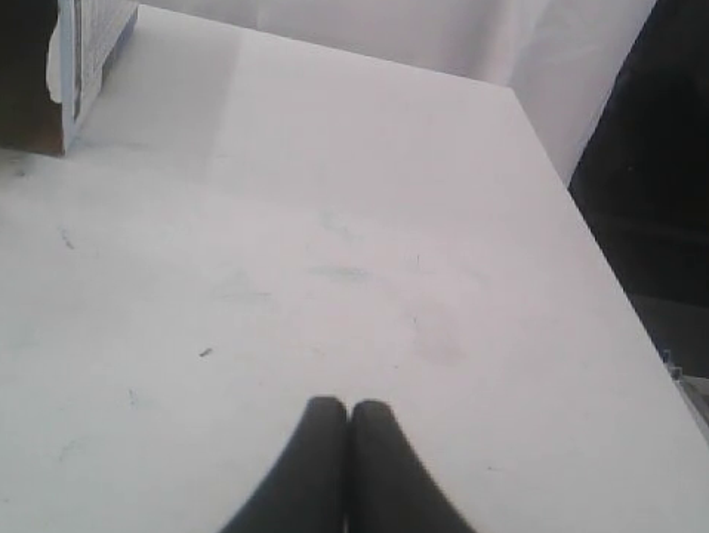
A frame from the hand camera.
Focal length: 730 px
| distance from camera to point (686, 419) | 40.5 centimetres |
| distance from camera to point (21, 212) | 40.4 centimetres |
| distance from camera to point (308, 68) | 67.7 centimetres |
